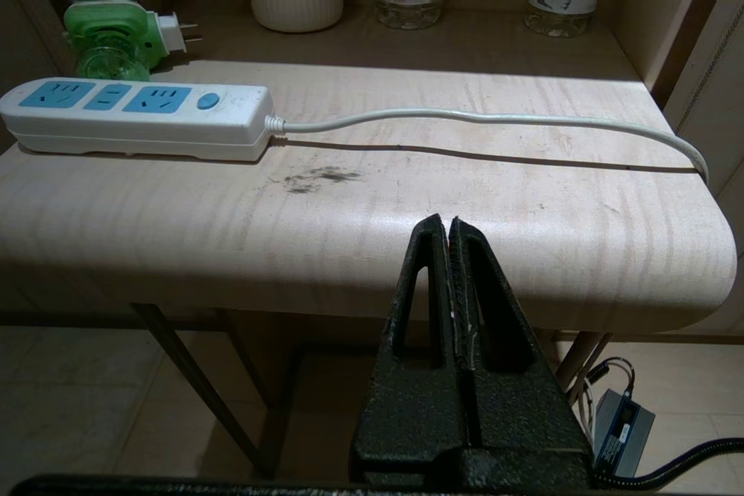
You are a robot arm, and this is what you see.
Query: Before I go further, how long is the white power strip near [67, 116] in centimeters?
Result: 16.7 cm
